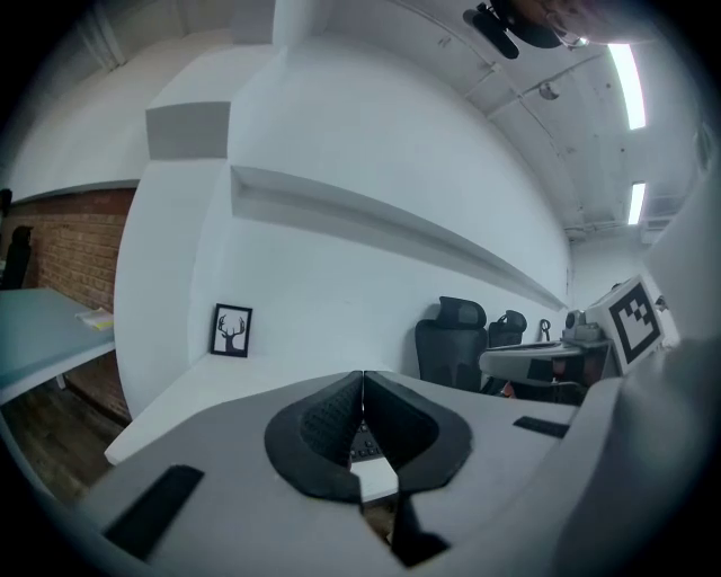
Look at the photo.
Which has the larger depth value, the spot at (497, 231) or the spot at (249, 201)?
The spot at (497, 231), by depth.

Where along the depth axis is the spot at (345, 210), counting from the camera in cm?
Depth: 77.9 centimetres.

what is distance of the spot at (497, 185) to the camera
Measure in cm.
It's about 99.6 centimetres away.

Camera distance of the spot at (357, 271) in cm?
It's about 80.6 centimetres away.

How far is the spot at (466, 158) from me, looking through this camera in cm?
It's 87.0 centimetres away.

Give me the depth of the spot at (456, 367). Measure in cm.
Estimated at 84.3 centimetres.

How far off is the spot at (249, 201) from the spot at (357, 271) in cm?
59.4 centimetres

